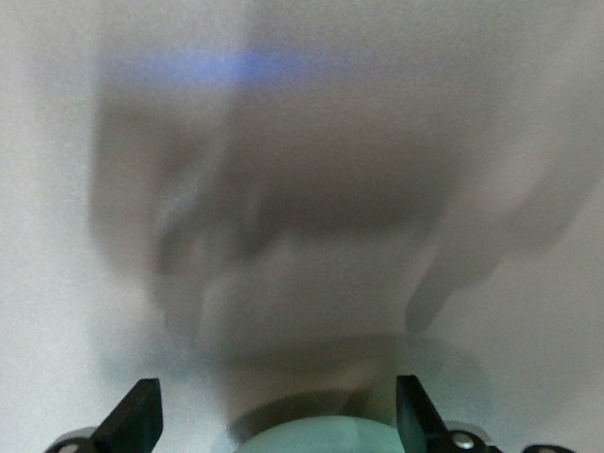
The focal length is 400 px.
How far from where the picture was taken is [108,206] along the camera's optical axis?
0.127 metres

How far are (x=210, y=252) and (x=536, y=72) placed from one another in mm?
113

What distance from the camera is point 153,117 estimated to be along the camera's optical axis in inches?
4.43

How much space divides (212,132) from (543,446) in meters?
0.121

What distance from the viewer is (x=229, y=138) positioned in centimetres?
11.7

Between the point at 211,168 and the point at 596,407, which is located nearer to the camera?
the point at 211,168

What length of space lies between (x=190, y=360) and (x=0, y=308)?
2.84 inches

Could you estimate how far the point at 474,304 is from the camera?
156 mm

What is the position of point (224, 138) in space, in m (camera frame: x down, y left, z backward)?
(-0.025, 0.022, -0.117)

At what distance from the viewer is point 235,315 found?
0.504 ft

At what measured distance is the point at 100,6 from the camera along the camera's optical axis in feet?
0.321

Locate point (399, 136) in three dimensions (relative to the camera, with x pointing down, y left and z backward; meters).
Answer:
(-0.027, -0.029, -0.119)

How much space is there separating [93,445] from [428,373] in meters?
0.134

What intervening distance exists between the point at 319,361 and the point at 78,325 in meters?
0.097

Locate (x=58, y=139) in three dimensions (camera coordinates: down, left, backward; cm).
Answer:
(-2.5, 7.0, -11.5)

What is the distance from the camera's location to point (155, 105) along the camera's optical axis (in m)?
0.111

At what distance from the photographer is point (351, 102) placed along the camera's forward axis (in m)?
0.113

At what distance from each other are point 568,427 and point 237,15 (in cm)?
24.9

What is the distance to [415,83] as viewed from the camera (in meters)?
0.110

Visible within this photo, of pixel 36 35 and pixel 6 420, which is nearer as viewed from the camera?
pixel 36 35

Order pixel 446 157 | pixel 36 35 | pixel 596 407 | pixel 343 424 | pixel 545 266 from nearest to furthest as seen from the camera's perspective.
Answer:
pixel 36 35
pixel 446 157
pixel 545 266
pixel 343 424
pixel 596 407

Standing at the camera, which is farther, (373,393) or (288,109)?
(373,393)

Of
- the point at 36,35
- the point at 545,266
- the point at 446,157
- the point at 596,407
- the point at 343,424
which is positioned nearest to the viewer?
the point at 36,35
